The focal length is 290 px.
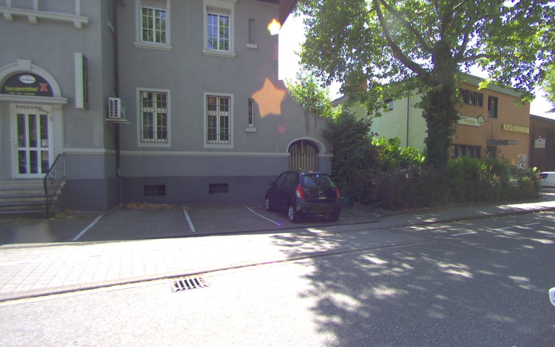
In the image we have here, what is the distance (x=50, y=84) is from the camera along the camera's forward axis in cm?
920

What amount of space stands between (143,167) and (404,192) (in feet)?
32.8

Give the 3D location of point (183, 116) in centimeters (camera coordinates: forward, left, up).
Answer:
(1180, 377, 219)

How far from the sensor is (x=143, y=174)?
11.5 metres

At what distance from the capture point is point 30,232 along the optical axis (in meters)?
6.73

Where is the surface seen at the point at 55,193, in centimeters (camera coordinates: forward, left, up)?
(885, 666, -58)

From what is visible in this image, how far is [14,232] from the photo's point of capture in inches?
264

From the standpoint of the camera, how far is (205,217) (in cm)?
912

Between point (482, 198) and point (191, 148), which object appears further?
point (482, 198)

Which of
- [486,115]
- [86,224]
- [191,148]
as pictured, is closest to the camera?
[86,224]

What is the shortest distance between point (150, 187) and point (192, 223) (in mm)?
4613

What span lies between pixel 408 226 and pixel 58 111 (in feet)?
36.4

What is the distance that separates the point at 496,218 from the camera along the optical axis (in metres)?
9.80

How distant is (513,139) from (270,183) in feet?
75.1

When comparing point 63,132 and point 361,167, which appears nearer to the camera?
point 63,132

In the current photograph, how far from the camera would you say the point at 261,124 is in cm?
1274

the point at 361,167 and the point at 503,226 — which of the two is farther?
the point at 361,167

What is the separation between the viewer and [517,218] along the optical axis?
9.84 meters

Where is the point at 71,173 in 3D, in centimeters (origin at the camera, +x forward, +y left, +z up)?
(948, 665, -2)

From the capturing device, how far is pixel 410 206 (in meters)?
10.9

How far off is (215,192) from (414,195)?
7.94 metres

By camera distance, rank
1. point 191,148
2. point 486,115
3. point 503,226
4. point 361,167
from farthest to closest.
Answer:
point 486,115, point 361,167, point 191,148, point 503,226

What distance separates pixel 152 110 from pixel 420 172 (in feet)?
35.7
